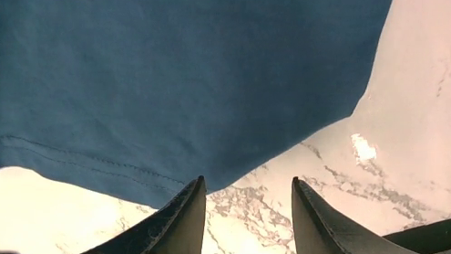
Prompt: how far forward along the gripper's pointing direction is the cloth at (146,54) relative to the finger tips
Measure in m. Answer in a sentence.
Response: The approach-axis offset between the TCP and the cloth at (146,54) is 0.049 meters.

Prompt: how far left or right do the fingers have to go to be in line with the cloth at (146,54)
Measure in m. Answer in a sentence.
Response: To line the gripper up with the cloth at (146,54), it needs to move 0.045 meters left.

